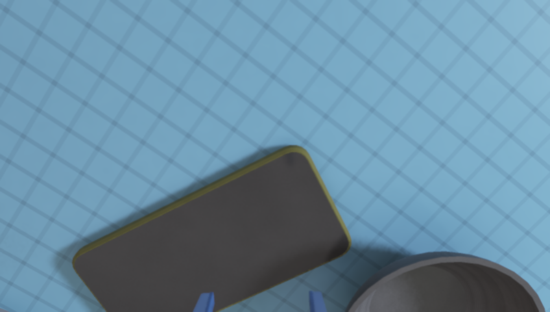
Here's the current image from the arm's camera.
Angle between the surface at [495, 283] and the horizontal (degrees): 54°
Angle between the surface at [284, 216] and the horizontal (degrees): 0°
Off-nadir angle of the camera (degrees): 18°
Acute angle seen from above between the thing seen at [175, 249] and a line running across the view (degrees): 27°
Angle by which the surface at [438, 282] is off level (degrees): 0°
